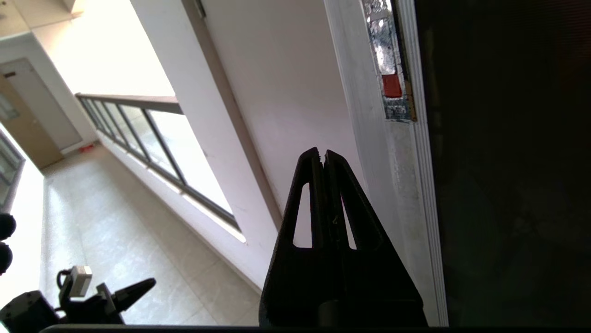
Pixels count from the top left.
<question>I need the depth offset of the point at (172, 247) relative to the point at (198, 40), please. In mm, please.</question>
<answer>1822 millimeters</answer>
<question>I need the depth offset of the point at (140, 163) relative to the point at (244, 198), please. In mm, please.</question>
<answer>2192 millimeters</answer>
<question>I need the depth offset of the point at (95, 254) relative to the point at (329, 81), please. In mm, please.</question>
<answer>2390 millimeters</answer>
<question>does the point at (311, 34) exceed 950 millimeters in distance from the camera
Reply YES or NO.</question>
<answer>NO</answer>
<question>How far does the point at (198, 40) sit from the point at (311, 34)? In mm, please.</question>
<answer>422 millimeters</answer>
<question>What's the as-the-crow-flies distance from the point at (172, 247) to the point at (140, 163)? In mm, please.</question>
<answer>1246 millimeters</answer>
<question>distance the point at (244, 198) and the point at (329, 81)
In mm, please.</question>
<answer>735 millimeters</answer>
